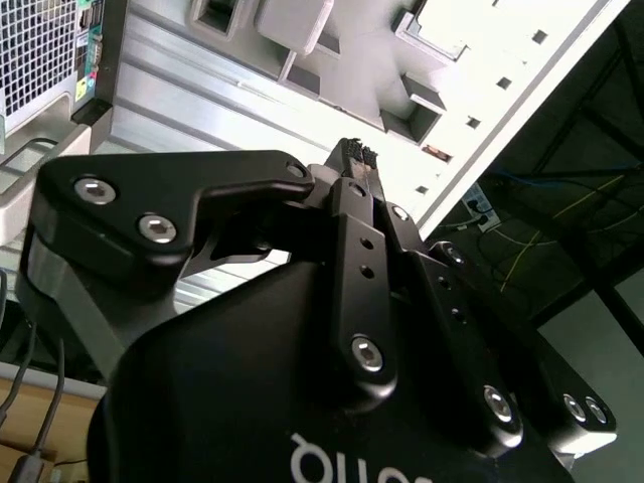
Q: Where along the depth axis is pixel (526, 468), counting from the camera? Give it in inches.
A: 3.1in
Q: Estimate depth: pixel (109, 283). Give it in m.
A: 0.074m
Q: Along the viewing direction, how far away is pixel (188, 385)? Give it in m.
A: 0.058m
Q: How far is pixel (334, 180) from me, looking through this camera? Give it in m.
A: 0.145m
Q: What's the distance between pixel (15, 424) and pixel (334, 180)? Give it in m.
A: 1.264m
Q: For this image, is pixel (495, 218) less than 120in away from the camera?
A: yes
